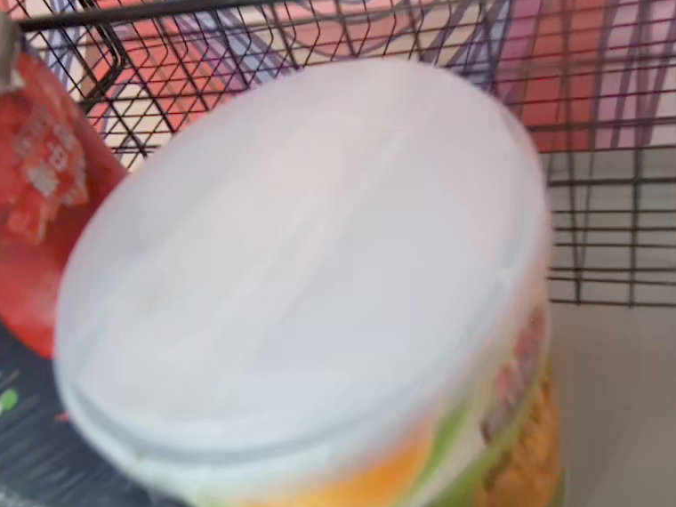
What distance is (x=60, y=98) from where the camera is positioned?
125 mm

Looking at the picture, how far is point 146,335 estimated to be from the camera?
8.5 centimetres

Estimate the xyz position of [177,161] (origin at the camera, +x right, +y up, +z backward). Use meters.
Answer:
(-0.027, 0.014, -0.108)

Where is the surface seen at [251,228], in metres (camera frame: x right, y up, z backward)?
(-0.012, 0.003, -0.091)

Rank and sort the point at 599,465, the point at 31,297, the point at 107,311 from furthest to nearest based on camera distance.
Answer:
the point at 599,465
the point at 31,297
the point at 107,311

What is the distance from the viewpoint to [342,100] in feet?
0.337

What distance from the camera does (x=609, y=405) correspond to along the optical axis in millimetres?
142

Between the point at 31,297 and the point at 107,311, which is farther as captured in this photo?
the point at 31,297

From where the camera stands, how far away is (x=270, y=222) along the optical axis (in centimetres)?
9.0

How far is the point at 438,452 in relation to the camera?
0.247ft

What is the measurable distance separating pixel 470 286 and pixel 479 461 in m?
0.026

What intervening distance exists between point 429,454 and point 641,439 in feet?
0.288

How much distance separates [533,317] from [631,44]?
0.262 m

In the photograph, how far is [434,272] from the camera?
0.245 ft

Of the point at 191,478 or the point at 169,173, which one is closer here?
the point at 191,478

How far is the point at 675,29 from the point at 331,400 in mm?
288

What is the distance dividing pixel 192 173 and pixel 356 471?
0.185 ft

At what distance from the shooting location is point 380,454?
71 millimetres

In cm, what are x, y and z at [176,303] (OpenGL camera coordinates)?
(-2.2, -0.7, -8.7)

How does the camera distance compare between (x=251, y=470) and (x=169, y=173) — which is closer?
(x=251, y=470)

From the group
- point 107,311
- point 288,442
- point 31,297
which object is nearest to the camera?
point 288,442

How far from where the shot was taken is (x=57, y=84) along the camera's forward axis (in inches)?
5.00

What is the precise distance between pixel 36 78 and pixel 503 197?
0.088 metres
